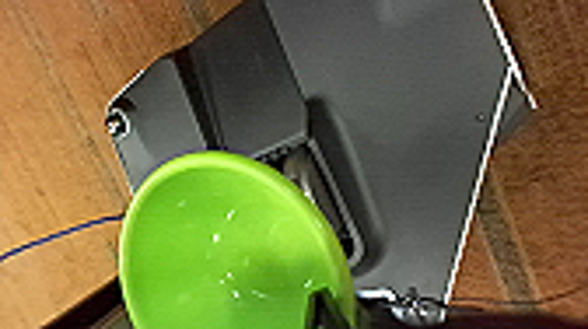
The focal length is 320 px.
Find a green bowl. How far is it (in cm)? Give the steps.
Location: (232, 250)
Opposite edges: (124, 239), (334, 239)
Apparent size = 334 - 124 = 210 px
True size ≈ 10.1 cm
Depth = focal length × true size / apparent size = 320 × 10.1 / 210 = 15.4 cm
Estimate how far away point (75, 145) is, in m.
1.126
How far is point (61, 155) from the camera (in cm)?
117.7
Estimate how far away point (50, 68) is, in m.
1.062
